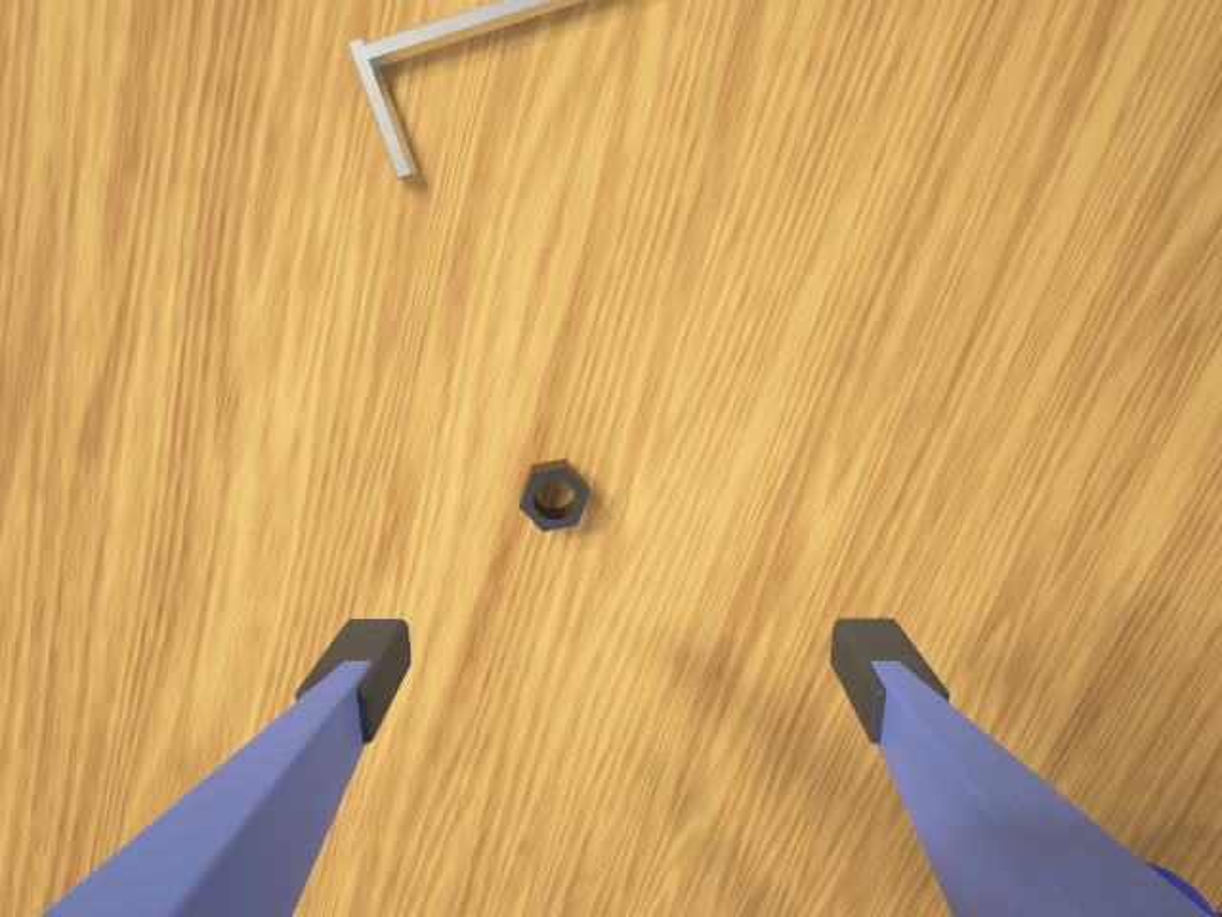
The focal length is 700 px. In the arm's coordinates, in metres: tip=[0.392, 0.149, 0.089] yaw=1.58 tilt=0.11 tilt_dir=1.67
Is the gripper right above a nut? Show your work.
Nut: pixel (554, 514)
Spot straight below the gripper: (589, 491)
Error right in the picture ≈ -0.009 m
Error up in the picture ≈ -0.005 m
Picture right, in the arm's axes = (cos(yaw), sin(yaw)) = (cos(1.58), sin(1.58)) = (-0.009, 1.000)
Picture up, in the arm's axes = (-sin(yaw), cos(yaw)) = (-1.000, -0.009)
Move = error right × picture right + error up × picture up = -0.009 × (-0.009, 1.000) + (-0.005) × (-1.000, -0.009) = (0.005, -0.009) m
Goal = tip + move = (0.392, 0.149) + (0.005, -0.009) = (0.397, 0.140) m
Length of the move = √(0.005² + (-0.009)²) = 0.010 m
Lined up (within 0.02 m)? 0.010 < 0.02, so yes
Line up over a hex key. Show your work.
Hex key: pixel (421, 42)
Spot straight below the gripper: (589, 491)
Error right in the picture ≈ -0.035 m
Error up in the picture ≈ 0.105 m
Picture right, in the arm's axes = (cos(yaw), sin(yaw)) = (cos(1.58), sin(1.58)) = (-0.009, 1.000)
Picture up, in the arm's axes = (-sin(yaw), cos(yaw)) = (-1.000, -0.009)
Move = error right × picture right + error up × picture up = -0.035 × (-0.009, 1.000) + 0.105 × (-1.000, -0.009) = (-0.105, -0.036) m
Goal = tip + move = (0.392, 0.149) + (-0.105, -0.036) = (0.287, 0.113) m
Length of the move = √((-0.105)² + (-0.036)²) = 0.111 m
Lined up already (within 0.02 m)? 0.111 ≥ 0.02, so no
